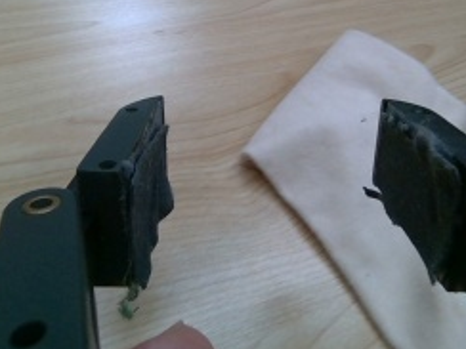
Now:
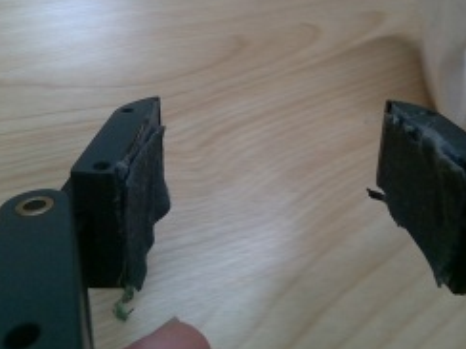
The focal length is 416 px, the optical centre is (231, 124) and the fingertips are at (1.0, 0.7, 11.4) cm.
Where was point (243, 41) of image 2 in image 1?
[291, 77]
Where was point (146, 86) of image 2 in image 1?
[198, 123]
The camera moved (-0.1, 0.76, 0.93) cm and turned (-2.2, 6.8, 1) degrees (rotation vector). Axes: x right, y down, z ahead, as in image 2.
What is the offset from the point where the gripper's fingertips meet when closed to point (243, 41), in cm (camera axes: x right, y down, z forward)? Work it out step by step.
Match in image 1: (291, 77)
Lens distortion: small
Without the rotation = (291, 77) rotated by (2.2, -6.8, -1) degrees = (240, 61)
Disparity in y = 61 − 41 = 20 px
Pixels from centre = 61 − 124 = -63 px
Depth = (focal length × move down − pixels from centre × move ahead) ÷ disparity = (416 × 0.76 − (-63) × 0.93) ÷ 20 = (316.16 − (-58.59)) ÷ 20 = 374.75 ÷ 20 = 18.7 cm
Right of the camera = (x − centre x) × depth ÷ focal length = (243 − 231) × 18.7 ÷ 416 = 0.5 cm
Down from the camera = (y − centre y) × depth ÷ focal length = (41 − 124) × 18.7 ÷ 416 = -3.7 cm
Offset = (right, down, depth) − fingertips = (0.5, -3.7, 18.7) − (1.0, 0.7, 11.4) = (-0.5, -4.4, 7.3) cm
Between the fingers? no
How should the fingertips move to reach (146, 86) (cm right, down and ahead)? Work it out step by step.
Match in image 1: (198, 123)
Lens distortion: small
Without the rotation = (198, 123) rotated by (2.2, -6.8, -1) degrees = (147, 108)
Disparity in y = 108 − 86 = 22 px
Pixels from centre = 108 − 124 = -16 px
Depth = (focal length × move down − pixels from centre × move ahead) ÷ disparity = (416 × 0.76 − (-16) × 0.93) ÷ 22 = (316.16 − (-14.88)) ÷ 22 = 331.04 ÷ 22 = 15.0 cm
Right of the camera = (x − centre x) × depth ÷ focal length = (146 − 231) × 15.0 ÷ 416 = -3.1 cm
Down from the camera = (y − centre y) × depth ÷ focal length = (86 − 124) × 15.0 ÷ 416 = -1.4 cm
Offset = (right, down, depth) − fingertips = (-3.1, -1.4, 15.0) − (1.0, 0.7, 11.4) = (-4.1, -2.1, 3.6) cm
Between the fingers? no
